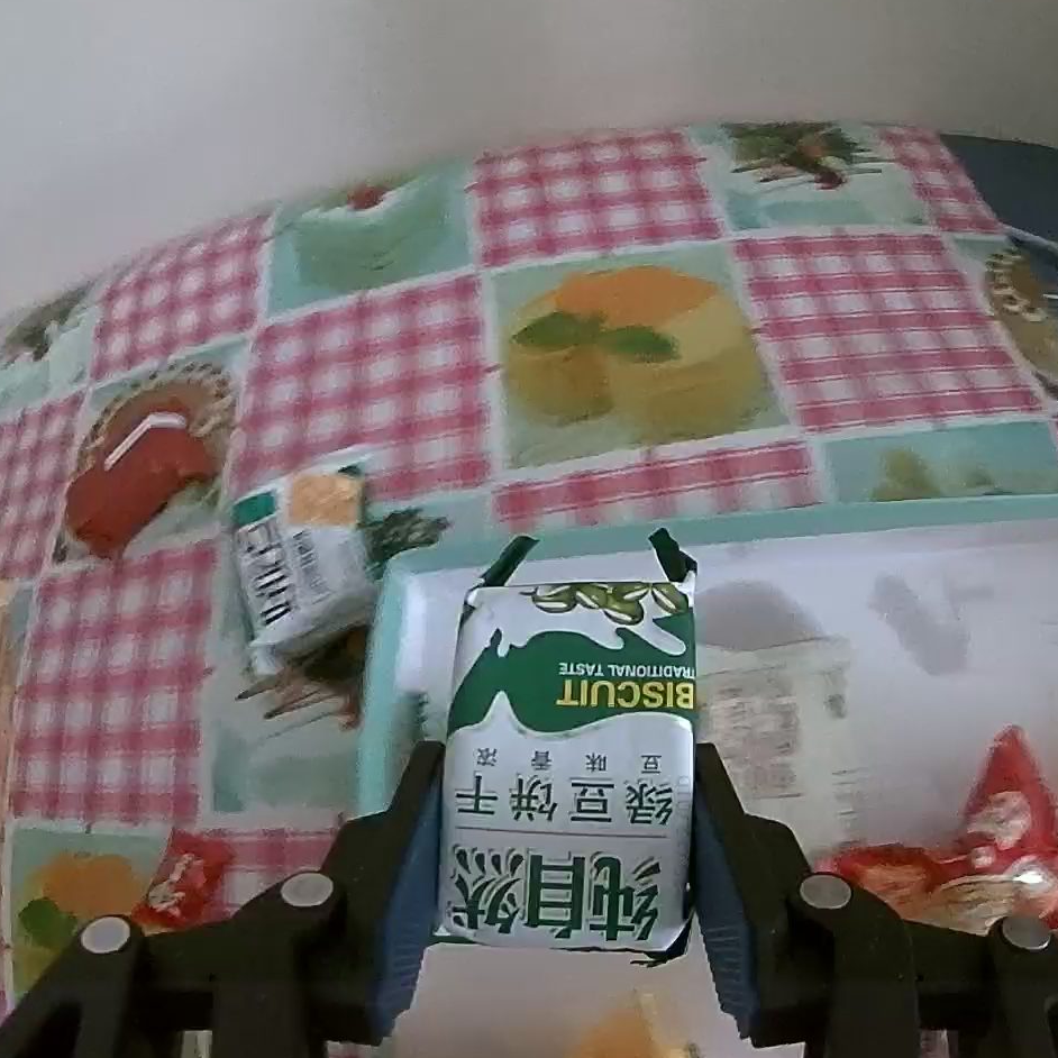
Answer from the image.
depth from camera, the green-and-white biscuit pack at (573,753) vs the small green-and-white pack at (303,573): closer
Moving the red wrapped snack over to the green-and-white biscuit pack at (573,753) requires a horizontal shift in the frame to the left.
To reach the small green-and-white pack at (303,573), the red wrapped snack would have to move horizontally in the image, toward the left.
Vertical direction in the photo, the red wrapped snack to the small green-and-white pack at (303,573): up.
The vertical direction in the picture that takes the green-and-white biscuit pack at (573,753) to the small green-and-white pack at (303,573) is up.
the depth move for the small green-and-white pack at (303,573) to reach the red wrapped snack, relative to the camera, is closer
